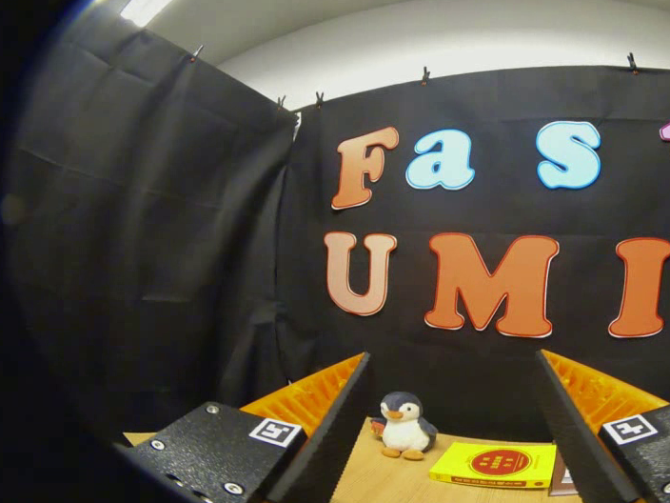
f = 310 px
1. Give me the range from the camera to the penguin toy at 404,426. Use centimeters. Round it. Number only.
64
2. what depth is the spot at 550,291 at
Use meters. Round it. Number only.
0.64
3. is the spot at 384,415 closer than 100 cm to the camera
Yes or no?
Yes
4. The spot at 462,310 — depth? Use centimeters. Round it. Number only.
80
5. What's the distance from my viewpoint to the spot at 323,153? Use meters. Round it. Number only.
1.31
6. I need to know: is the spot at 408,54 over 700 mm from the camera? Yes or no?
Yes
